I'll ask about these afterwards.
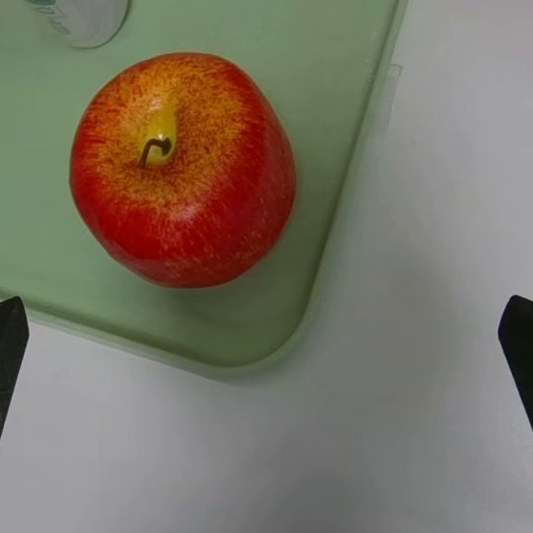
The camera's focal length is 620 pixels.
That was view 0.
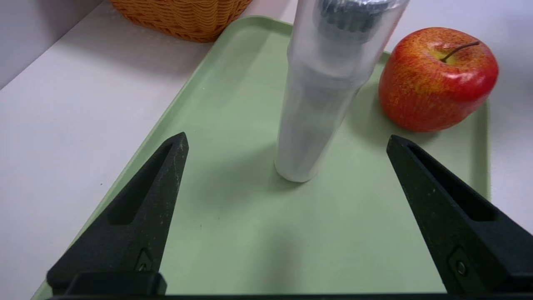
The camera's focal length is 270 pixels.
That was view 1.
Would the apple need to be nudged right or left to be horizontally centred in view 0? right
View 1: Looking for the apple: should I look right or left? right
